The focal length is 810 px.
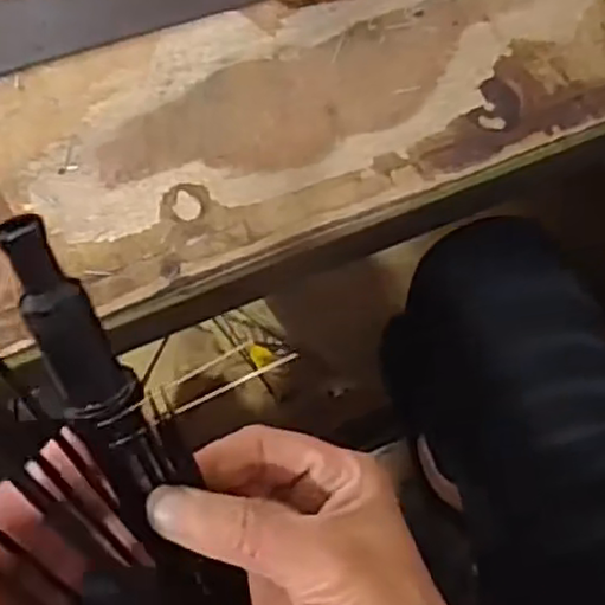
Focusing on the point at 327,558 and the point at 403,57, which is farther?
the point at 403,57

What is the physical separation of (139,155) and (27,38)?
0.100 meters

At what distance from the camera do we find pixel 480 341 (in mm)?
454

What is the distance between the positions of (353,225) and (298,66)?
3.98 inches

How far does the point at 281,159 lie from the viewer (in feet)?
1.402

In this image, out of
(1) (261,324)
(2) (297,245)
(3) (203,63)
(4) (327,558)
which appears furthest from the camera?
(1) (261,324)

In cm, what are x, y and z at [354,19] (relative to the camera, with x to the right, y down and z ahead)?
(3.0, -16.0, 45.3)

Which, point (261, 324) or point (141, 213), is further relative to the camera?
point (261, 324)

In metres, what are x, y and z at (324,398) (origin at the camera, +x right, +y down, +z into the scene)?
(0.029, 0.120, 1.018)

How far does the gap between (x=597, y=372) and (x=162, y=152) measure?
0.259 metres

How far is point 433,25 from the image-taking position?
0.445 m

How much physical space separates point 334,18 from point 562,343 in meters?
0.222

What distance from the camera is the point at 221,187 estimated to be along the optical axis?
1.387 feet

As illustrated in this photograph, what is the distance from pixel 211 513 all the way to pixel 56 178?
9.36 inches

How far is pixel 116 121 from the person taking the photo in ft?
1.457

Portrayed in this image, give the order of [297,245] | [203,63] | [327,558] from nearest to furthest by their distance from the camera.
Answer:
[327,558]
[297,245]
[203,63]

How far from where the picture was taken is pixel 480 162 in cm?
41.0

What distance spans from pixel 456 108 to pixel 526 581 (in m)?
0.253

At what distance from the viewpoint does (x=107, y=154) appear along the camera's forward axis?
436 mm

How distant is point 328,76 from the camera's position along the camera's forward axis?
44.1cm

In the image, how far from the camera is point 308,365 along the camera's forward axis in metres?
1.031

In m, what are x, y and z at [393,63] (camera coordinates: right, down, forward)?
(0.050, -0.132, 0.440)

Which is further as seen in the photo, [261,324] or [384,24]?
[261,324]
